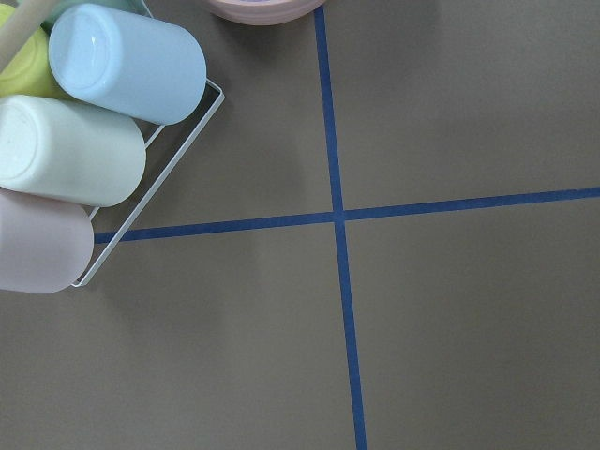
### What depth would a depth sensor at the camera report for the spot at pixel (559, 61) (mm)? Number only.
433

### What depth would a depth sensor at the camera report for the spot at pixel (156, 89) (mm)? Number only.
296

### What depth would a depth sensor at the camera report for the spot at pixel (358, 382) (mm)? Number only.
419

